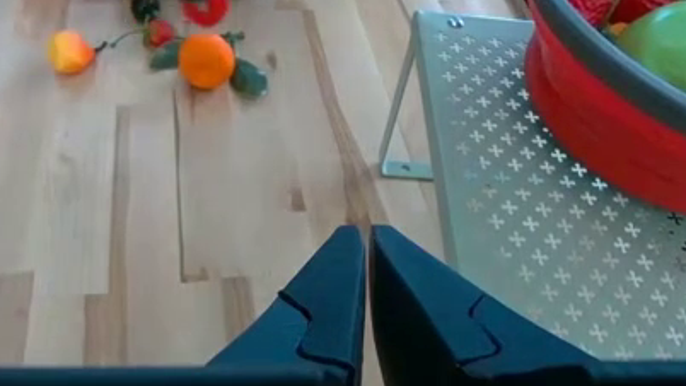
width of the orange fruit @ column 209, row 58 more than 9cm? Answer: no
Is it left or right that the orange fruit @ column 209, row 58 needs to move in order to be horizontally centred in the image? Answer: right
